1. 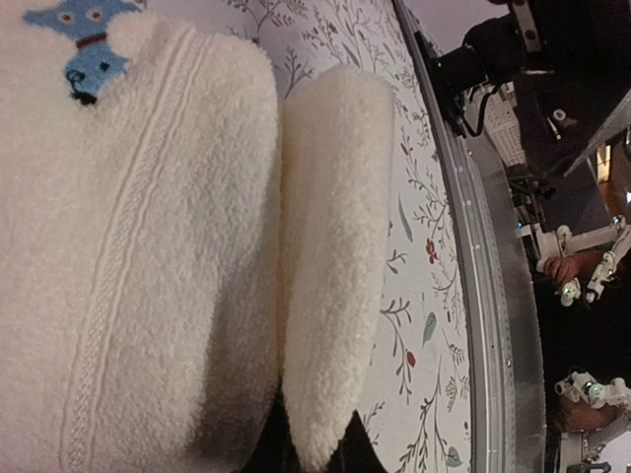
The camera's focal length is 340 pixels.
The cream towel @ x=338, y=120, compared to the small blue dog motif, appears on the right side in the image.
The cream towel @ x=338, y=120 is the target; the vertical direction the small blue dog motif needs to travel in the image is down.
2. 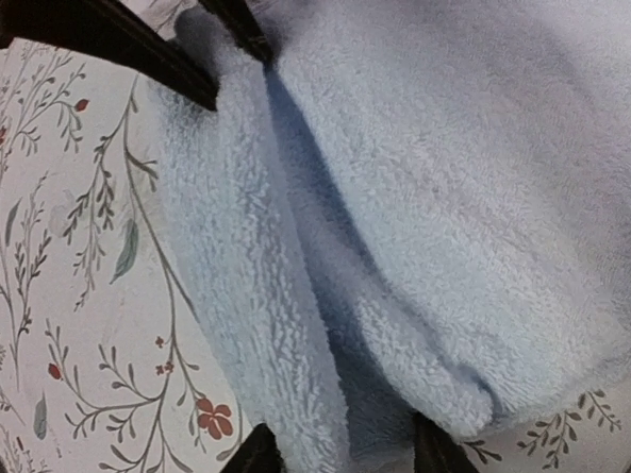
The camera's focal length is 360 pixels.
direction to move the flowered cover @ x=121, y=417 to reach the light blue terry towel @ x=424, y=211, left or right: right
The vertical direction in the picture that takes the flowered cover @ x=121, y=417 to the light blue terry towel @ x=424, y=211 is up.
